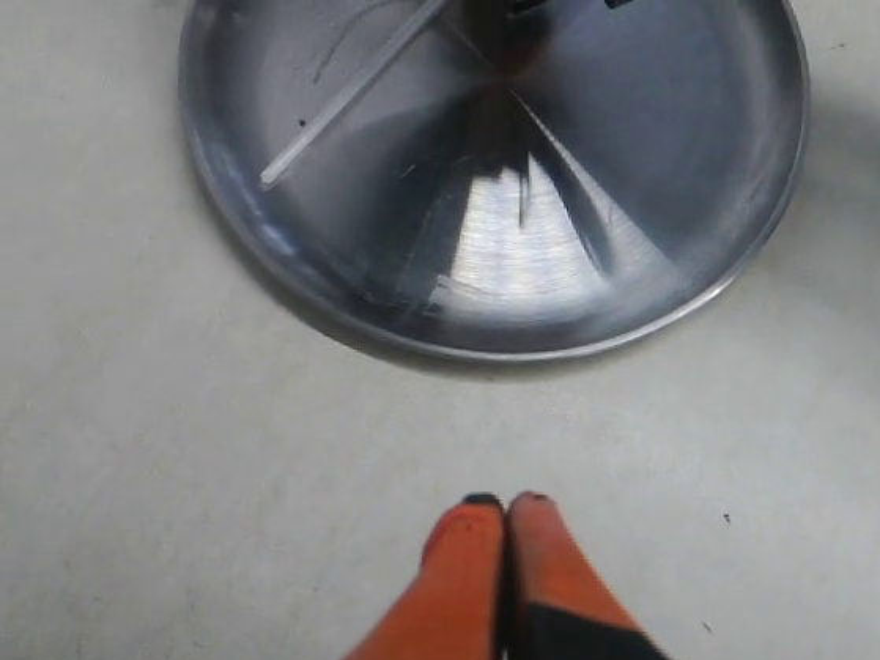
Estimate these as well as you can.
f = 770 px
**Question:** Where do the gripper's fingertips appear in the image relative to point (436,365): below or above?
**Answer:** Below

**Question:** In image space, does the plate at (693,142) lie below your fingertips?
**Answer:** No

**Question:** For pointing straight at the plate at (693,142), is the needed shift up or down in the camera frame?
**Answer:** Up

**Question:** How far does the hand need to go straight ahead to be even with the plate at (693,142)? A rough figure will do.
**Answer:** Around 24 cm

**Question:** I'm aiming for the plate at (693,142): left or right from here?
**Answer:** Right

